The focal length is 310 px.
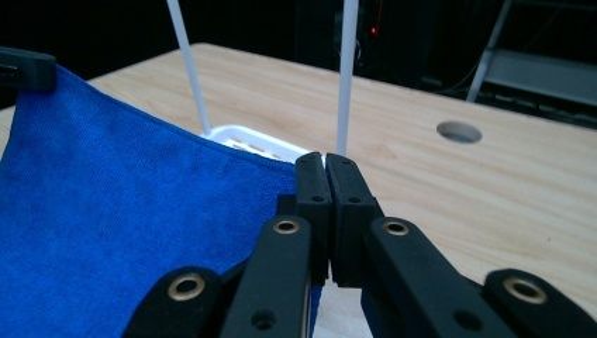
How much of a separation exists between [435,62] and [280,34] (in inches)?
39.82

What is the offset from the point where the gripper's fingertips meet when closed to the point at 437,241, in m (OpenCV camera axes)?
(0.100, 0.050, 0.126)

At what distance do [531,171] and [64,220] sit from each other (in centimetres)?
40.0

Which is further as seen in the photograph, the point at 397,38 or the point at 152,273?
the point at 397,38

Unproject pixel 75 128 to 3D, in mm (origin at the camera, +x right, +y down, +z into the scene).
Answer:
(-153, -27, 208)

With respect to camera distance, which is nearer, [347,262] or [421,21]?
[347,262]

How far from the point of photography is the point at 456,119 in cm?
38.3

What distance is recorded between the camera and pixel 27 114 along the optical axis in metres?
0.215

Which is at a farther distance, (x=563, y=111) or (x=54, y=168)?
(x=563, y=111)

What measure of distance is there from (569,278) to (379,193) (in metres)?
0.144

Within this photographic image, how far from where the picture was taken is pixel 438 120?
1.254ft

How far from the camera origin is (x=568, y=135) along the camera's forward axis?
1.135 feet

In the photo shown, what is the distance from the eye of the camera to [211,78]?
0.508 meters

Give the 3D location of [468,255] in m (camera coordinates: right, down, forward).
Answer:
(0.128, 0.065, 0.228)

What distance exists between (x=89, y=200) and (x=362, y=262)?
193mm

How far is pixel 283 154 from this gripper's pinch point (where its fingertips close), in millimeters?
203

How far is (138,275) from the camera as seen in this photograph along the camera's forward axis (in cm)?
18.0

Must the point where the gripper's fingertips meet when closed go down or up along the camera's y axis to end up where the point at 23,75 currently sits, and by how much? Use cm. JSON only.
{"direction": "up", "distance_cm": 7.0}

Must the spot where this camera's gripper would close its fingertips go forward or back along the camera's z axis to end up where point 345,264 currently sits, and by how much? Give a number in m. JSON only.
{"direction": "back", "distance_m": 0.032}

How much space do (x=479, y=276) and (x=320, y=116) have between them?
9.96 inches

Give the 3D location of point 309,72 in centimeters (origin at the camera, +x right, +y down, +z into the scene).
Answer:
(1.9, -16.2, 51.4)

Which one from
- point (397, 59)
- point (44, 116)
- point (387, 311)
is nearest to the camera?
point (387, 311)

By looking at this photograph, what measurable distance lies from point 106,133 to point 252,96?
0.877ft

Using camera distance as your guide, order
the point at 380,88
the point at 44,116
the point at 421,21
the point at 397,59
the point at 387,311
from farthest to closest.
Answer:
the point at 397,59 → the point at 421,21 → the point at 380,88 → the point at 44,116 → the point at 387,311

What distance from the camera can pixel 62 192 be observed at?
20.2 centimetres

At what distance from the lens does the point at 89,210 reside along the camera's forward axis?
7.73 inches

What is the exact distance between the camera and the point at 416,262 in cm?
6.0
